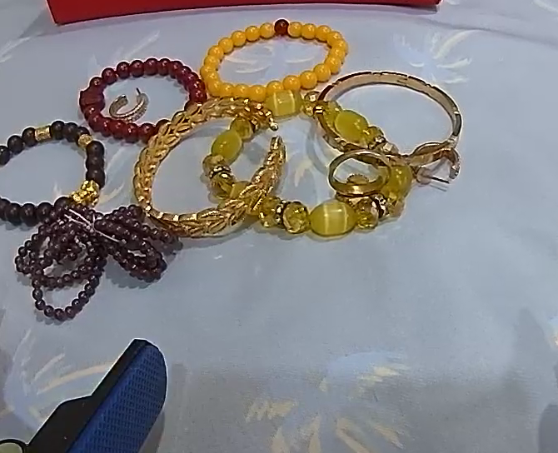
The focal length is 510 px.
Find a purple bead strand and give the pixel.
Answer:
(93, 255)

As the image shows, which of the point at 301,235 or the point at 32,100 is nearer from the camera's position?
the point at 301,235

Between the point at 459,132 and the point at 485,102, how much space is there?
24 mm

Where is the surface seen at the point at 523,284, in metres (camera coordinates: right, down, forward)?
(0.070, 0.017, 0.136)

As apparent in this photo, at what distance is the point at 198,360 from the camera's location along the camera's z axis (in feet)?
0.454

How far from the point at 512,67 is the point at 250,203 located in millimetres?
132

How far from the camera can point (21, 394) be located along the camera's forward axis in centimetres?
13.9

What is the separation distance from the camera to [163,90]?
0.229m

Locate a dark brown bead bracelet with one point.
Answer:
[43,176]

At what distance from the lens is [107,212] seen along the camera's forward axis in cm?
18.3

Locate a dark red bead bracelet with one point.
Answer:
(139, 98)

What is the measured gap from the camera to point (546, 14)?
23.4 centimetres

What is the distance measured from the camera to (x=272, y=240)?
162mm

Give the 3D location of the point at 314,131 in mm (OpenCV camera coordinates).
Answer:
(13, -36, 194)

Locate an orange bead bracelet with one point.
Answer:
(274, 59)

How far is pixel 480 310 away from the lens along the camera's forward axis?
5.27 inches

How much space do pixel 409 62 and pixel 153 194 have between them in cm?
12.2

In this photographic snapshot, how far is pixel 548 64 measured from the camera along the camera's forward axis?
20.0 centimetres

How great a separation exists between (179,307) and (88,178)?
73mm

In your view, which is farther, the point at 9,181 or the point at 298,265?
the point at 9,181

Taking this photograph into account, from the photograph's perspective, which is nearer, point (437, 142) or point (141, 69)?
point (437, 142)
